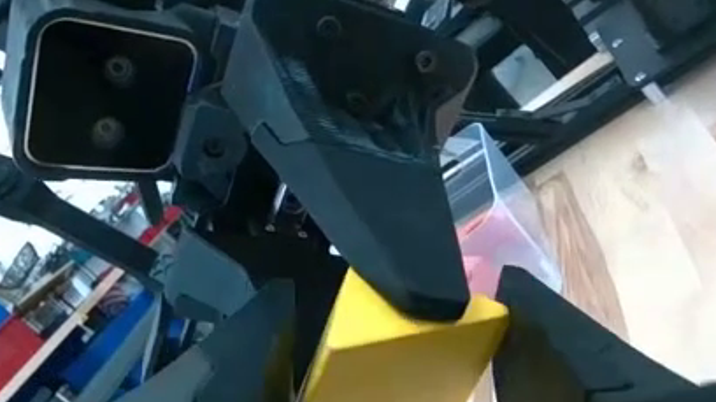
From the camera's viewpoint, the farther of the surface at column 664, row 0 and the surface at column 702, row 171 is the surface at column 664, row 0.
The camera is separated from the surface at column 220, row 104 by 15.2 centimetres.
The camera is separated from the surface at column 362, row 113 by 11.5 centimetres.
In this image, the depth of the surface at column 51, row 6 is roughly 12.9 centimetres.
